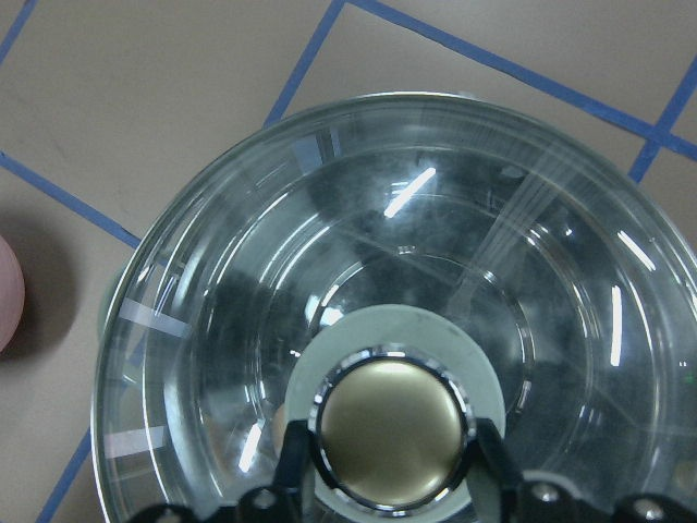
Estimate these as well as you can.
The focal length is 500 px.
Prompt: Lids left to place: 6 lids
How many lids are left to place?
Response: 6 lids

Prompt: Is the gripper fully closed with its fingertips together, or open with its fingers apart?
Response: Open, fingers apart

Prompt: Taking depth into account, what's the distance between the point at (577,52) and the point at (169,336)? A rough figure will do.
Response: approx. 0.32 m

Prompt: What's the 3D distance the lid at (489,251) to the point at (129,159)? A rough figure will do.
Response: approx. 0.28 m

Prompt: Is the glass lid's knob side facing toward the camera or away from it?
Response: The knob side of the lid is facing toward the camera.

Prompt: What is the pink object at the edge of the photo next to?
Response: The pink object is to the left of the round glass lid.

